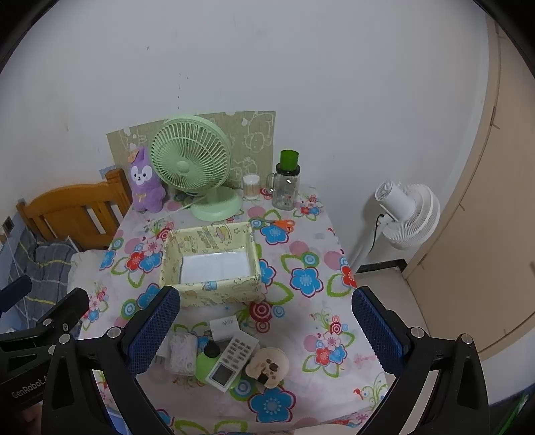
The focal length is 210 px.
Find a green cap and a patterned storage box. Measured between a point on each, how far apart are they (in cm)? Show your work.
Green cap: at (288, 156), depth: about 53.9 cm
Patterned storage box: at (210, 251), depth: about 49.7 cm
Offset in the image plane: about 32.3 cm
Depth offset = 53.9 - 49.7 = 4.2 cm
Distance = sqrt(offset in the image plane^2 + depth offset^2) = sqrt(32.3^2 + 4.2^2) = 32.6 cm
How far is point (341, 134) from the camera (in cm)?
63.0
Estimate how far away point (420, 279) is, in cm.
111.3
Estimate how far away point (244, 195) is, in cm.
69.2
